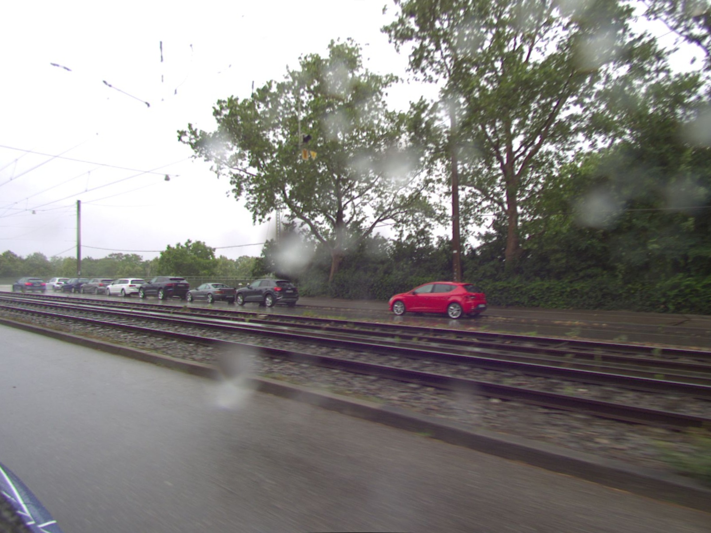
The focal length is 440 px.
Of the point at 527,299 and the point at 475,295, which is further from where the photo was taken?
the point at 527,299

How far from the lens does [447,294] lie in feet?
57.1

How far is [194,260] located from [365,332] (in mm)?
44284

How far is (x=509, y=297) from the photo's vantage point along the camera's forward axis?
2183 cm

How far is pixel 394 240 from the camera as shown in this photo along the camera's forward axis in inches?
1215

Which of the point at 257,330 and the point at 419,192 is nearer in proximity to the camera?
the point at 257,330

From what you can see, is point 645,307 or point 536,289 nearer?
point 645,307

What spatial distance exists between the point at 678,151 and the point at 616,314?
7.38 meters

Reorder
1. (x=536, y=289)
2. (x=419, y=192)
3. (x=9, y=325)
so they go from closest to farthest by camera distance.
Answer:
(x=9, y=325)
(x=536, y=289)
(x=419, y=192)

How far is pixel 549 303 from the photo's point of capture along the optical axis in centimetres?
2067

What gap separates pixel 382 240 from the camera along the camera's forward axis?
94.9 ft

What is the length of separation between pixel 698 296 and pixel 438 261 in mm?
14133

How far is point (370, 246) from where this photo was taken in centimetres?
3116

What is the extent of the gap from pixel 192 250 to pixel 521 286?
147 feet

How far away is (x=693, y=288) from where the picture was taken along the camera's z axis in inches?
670

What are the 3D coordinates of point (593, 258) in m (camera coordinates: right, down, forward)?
(10.95, -0.37, 20.23)

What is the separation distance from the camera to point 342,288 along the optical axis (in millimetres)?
29270

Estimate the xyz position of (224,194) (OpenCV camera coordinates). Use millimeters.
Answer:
(-8810, -4714, 30083)

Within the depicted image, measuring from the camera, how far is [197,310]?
17.6m

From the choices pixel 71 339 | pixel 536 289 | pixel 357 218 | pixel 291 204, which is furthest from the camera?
pixel 357 218

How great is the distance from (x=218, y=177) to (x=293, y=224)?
5892 mm

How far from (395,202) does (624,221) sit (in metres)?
17.1

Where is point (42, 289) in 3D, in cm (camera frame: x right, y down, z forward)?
(-2946, 212, 4231)
